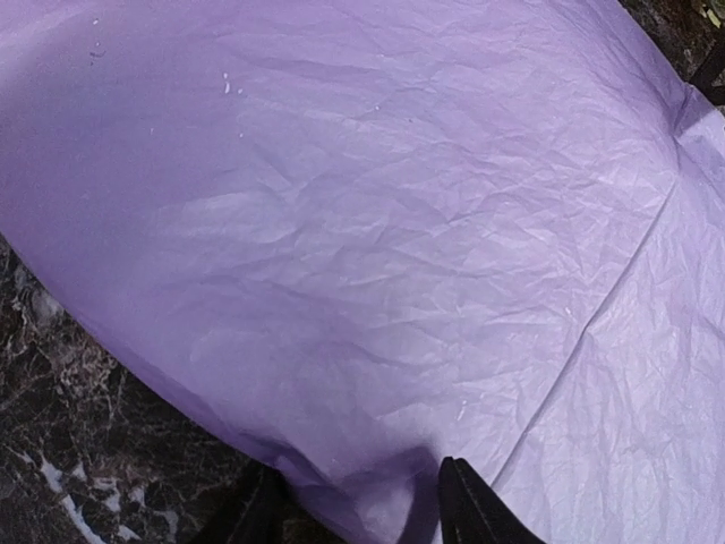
Looking through the camera, point <493, 90> is about 12.0 cm away.
In camera coordinates, point <150, 254> has a depth of 9.6 cm.
Going straight from point <150, 254> to point <158, 163> covers 2.6 cm.
The camera is separated from point <536, 529> by 10.7 cm.
